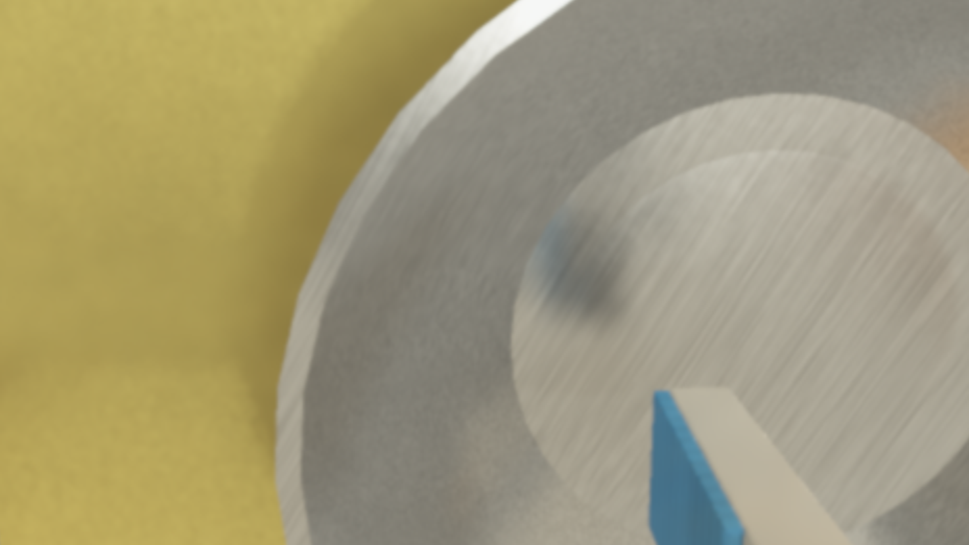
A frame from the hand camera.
Operator: Which way and how far, horizontally and vertically, to line the fingers up with the bowl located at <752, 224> in m? No need to be exact.
Robot: 0.06 to the right and 0.02 up
Operator: If the hand keeps moving straight where it points, how far until the fingertips are level with the bowl in m? No need to be exact. Number only.
Robot: 0.03
Operator: Next target point <368, 307>: what gripper-frame move gets the fingertips there in m? No need to be exact.
Robot: 0.01 to the right, 0.02 up and 0.01 forward
